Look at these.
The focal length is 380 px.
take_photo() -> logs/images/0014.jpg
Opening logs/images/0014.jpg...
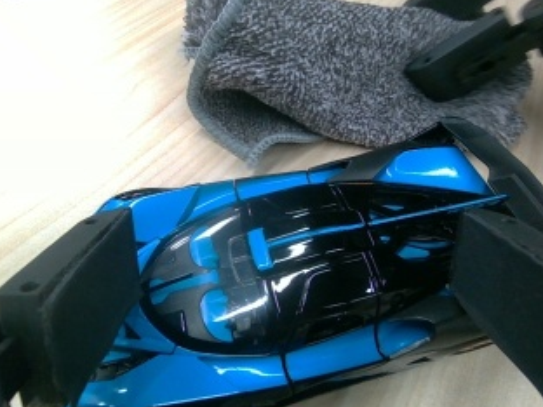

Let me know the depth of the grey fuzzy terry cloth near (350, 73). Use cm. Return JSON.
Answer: {"answer_cm": 15.8}
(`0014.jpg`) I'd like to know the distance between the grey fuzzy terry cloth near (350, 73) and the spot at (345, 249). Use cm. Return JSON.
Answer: {"answer_cm": 9.0}
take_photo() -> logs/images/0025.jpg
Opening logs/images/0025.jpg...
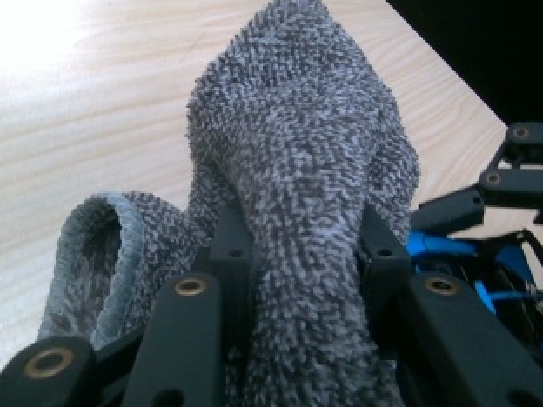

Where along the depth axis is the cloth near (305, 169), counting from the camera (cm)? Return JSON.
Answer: {"answer_cm": 8.0}
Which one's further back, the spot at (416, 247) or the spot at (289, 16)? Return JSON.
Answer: {"answer": "spot at (416, 247)"}
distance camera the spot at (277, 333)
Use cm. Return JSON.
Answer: {"answer_cm": 6.8}
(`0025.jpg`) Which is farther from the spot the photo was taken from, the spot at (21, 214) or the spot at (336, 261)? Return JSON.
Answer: {"answer": "spot at (21, 214)"}
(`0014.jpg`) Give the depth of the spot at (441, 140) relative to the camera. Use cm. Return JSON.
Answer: {"answer_cm": 12.9}
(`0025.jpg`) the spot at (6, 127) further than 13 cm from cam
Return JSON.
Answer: {"answer": true}
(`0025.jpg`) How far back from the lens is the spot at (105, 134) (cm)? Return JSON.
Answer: {"answer_cm": 19.3}
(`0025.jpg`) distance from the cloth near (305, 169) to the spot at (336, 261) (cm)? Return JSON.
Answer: {"answer_cm": 2.1}
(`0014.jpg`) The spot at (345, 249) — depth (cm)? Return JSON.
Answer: {"answer_cm": 9.7}
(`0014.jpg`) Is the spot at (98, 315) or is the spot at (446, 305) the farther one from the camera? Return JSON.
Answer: {"answer": "spot at (446, 305)"}
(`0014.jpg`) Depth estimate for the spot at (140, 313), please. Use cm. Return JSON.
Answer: {"answer_cm": 8.9}
